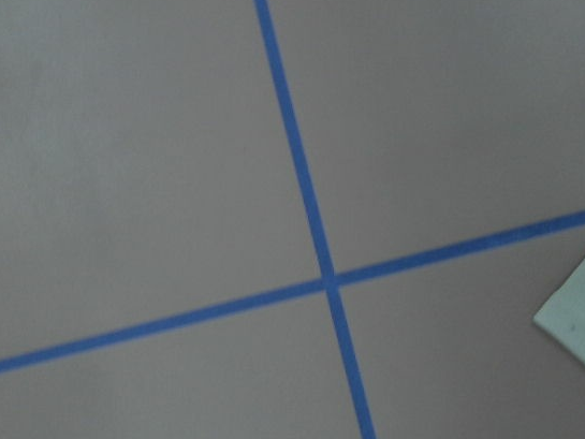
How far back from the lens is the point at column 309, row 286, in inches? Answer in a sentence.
The distance from the camera to the point at column 309, row 286 is 14.6 inches.
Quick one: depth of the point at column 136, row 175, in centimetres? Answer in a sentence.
Along the camera's viewing axis, the point at column 136, row 175 is 39.4 centimetres out.
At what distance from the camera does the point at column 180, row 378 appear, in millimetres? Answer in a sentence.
From where the picture was taken, the point at column 180, row 378 is about 377 millimetres away.
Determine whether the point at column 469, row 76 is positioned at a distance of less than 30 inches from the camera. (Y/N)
Y
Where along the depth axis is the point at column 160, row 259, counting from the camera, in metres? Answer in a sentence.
Seen from the camera, the point at column 160, row 259 lies at a depth of 0.386 metres.
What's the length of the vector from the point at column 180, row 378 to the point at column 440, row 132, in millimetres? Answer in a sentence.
The real-world distance between the point at column 180, row 378 and the point at column 440, row 132 is approximately 267 millimetres.
